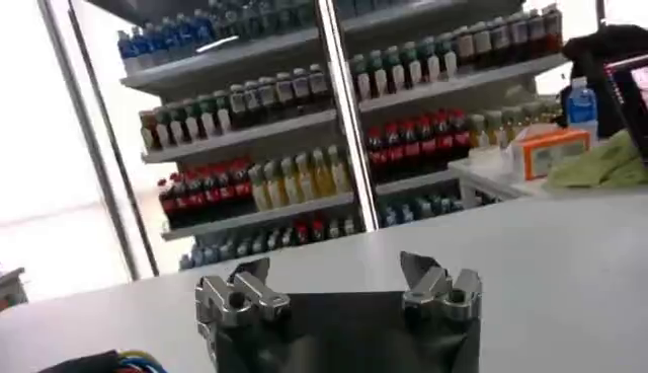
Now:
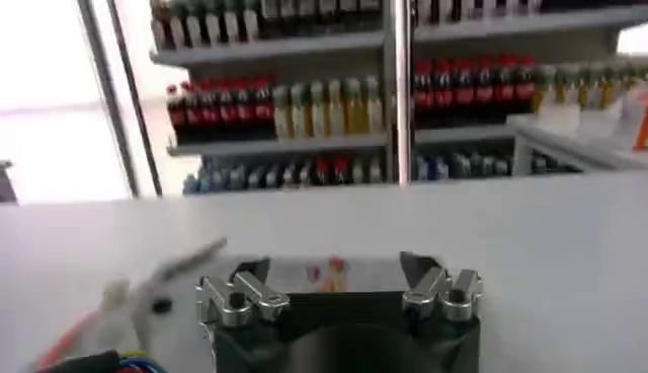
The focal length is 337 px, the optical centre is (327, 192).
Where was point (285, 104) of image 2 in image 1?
[260, 180]
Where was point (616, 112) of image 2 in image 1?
[510, 152]
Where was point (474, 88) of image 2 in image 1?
[419, 142]
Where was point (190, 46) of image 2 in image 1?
[175, 144]
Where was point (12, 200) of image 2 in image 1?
[24, 302]
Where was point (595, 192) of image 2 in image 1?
[480, 220]
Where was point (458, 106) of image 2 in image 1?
[408, 160]
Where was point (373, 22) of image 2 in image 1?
[325, 103]
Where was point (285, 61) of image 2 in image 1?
[258, 142]
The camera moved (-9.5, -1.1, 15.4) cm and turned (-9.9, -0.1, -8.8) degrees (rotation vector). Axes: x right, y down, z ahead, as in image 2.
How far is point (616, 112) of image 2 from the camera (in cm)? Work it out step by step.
Same point in image 1: (510, 152)
Lens distortion: small
With the camera's turn undone = (510, 152) rotated by (9.9, 0.1, 8.8) degrees = (525, 121)
Shift in x = 525 − 616 = -91 px
Pixels from centre = 525 − 327 = 198 px
Depth = (focal length × move right − pixels from centre × move ahead) ÷ shift = (337 × (-9.5) − 198 × 15.4) ÷ (-91) = (-3201.5 − 3049.2) ÷ (-91) = -6250.7 ÷ (-91) = 68.7 cm
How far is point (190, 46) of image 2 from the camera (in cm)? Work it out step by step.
Same point in image 1: (175, 144)
Lens distortion: small
With the camera's turn undone = (175, 144) rotated by (9.9, 0.1, 8.8) degrees = (183, 59)
Shift in y = 59 − 46 = 13 px
Pixels from centre = 59 − 192 = -133 px
Depth = (focal length × move down − pixels from centre × move ahead) ÷ shift = (337 × (-1.1) − (-133) × 15.4) ÷ 13 = (-370.7 − (-2048.2)) ÷ 13 = 1677.5 ÷ 13 = 129.0 cm
